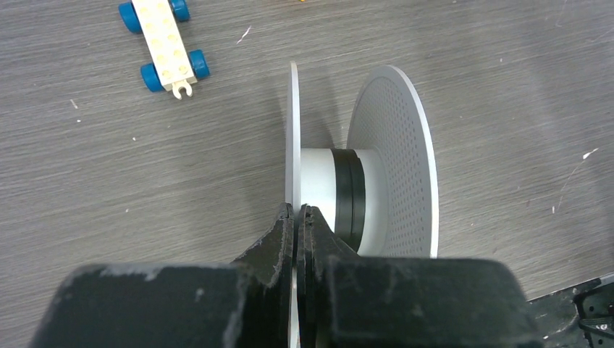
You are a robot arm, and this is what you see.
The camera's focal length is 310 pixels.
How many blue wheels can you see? There are four blue wheels in view.
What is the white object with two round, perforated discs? An empty-looking spool
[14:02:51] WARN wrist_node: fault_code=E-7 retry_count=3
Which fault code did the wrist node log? The wrist node logged fault code E-7.
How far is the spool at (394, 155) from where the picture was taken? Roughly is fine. 19 centimetres
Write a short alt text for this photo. A black gripper reaches one flange of a white spool on a grey wood-grain surface, with a small toy vehicle nearby.
